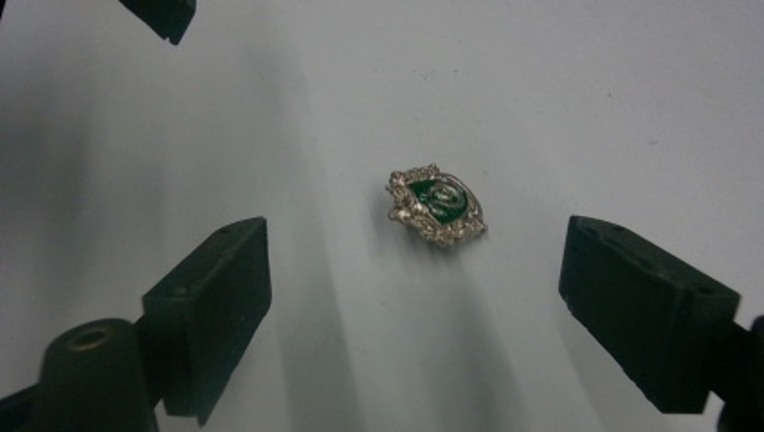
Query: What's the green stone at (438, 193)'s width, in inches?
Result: 0.7 in
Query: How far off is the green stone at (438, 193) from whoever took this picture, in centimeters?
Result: 13.3 cm
